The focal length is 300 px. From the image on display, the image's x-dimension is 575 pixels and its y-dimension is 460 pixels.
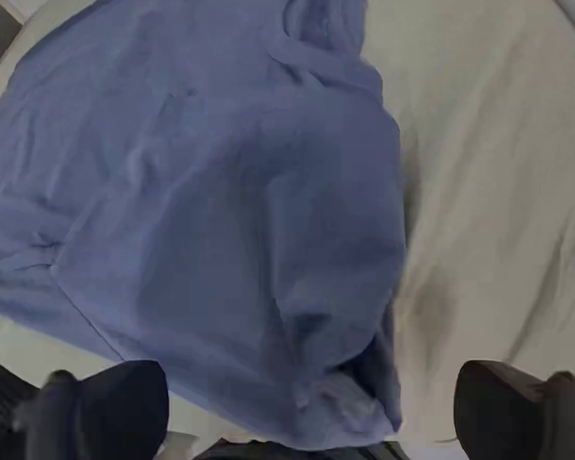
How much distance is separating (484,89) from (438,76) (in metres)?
0.030

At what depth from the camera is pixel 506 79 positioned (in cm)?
14.1

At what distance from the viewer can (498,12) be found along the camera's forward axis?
158 millimetres

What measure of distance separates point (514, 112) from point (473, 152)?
0.045 metres

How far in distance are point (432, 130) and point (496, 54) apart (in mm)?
89

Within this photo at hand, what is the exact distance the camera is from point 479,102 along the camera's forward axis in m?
0.141

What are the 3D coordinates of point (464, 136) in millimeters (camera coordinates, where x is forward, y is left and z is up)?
(139, -96, 52)

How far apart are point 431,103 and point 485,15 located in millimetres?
119

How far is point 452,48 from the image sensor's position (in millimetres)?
155

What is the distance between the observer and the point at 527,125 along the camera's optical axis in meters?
0.130

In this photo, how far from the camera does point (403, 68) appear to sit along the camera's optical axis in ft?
0.534

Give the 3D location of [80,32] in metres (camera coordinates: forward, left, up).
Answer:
(0.287, 0.292, 0.271)

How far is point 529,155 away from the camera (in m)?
0.127

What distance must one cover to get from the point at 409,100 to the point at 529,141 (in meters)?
0.077

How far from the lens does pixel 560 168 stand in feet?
0.392

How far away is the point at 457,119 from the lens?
14.2 cm

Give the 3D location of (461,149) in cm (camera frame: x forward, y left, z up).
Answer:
(13.9, -9.3, 4.4)

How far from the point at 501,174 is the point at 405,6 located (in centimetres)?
15.1
